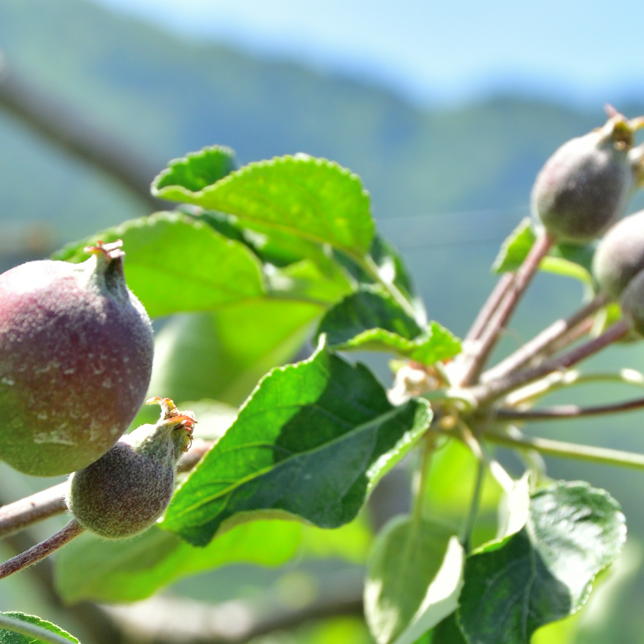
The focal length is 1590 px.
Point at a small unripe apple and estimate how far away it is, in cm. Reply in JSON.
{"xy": [54, 364], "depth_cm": 15.5}
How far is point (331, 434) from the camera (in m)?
0.20
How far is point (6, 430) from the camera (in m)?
0.16
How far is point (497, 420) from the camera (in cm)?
22.9
